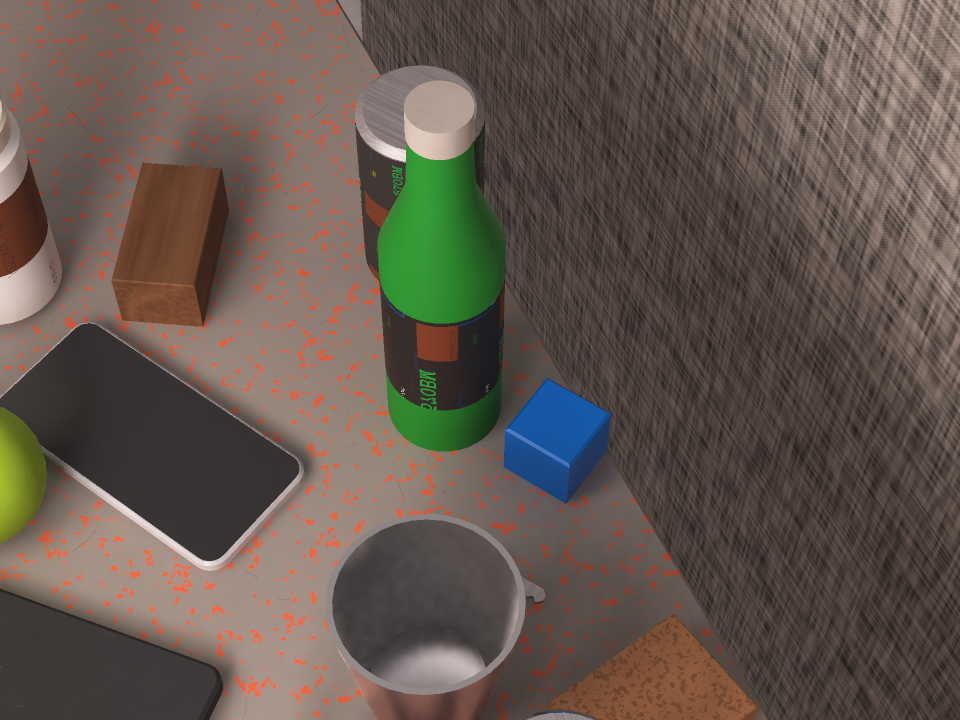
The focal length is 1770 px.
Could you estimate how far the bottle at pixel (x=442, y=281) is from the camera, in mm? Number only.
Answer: 802
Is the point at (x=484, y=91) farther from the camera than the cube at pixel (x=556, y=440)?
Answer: yes
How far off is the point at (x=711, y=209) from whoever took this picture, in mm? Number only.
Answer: 1343
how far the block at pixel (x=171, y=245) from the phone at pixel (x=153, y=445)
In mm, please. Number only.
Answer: 112
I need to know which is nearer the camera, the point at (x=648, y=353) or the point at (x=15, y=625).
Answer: point at (x=15, y=625)
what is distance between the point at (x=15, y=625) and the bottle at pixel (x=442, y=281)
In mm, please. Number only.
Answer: 267
